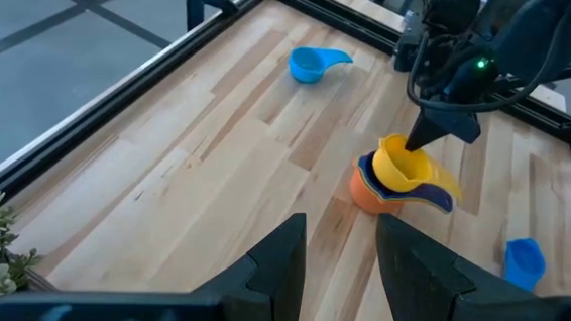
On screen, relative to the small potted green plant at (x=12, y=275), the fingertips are higher.
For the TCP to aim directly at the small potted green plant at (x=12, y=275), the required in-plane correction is 18.9 centimeters to the left and 6.7 centimeters down.
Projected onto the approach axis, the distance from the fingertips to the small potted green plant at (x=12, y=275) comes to 6.1 centimeters.
